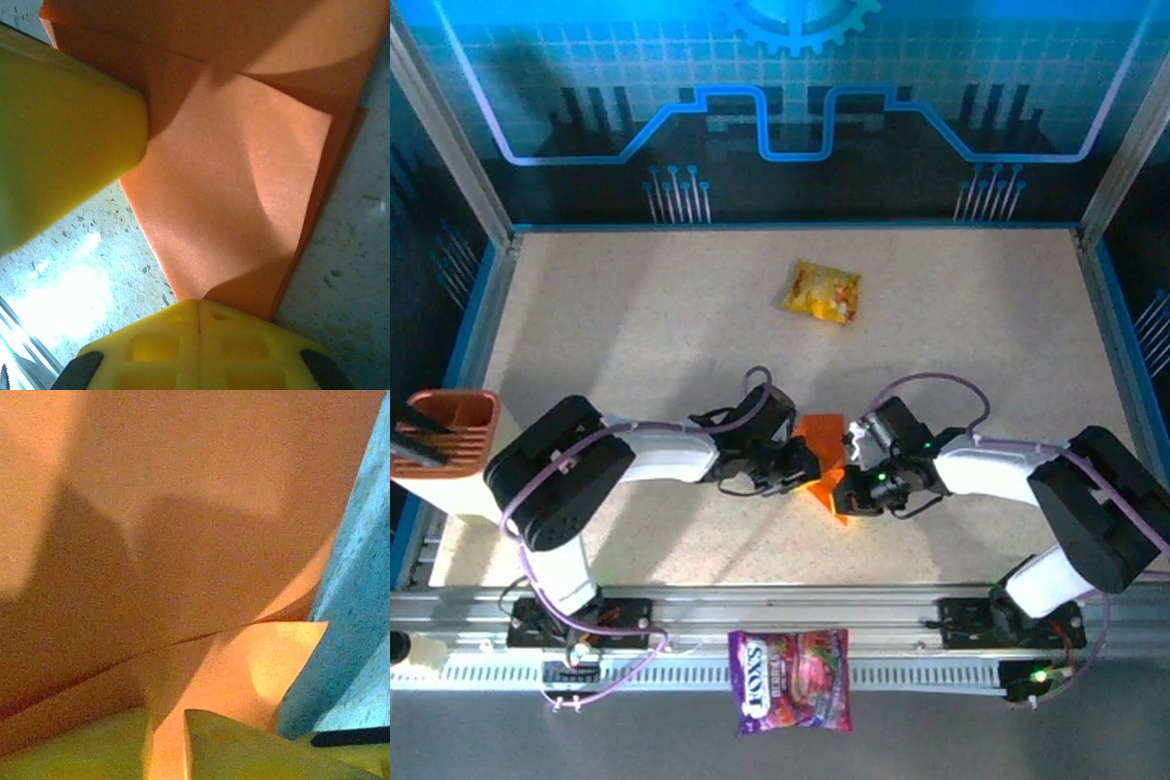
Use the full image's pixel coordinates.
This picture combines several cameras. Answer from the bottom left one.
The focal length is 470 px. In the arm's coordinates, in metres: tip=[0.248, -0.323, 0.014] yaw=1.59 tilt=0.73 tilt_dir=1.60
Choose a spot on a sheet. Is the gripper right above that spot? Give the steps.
Sheet: pixel (137, 455)
Where the gripper would land: (157, 725)
Error right in the image: about -0.003 m
Error up in the image: about 0.056 m
Image right, in the arm's axes = (cos(yaw), sin(yaw)) = (cos(1.59), sin(1.59)) = (-0.019, 1.000)
Image up, in the arm's axes = (-sin(yaw), cos(yaw)) = (-1.000, -0.019)
Move = error right * image right + error up * image up = -0.003 * (-0.019, 1.000) + 0.056 * (-1.000, -0.019) = (-0.056, -0.004) m
Goal = tip + move = (0.248, -0.323) + (-0.056, -0.004) = (0.192, -0.327) m
Length of the move = sqrt((-0.056)^2 + (-0.004)^2) = 0.056 m
Lined up (within 0.02 m)? 0.056 >= 0.02, so no
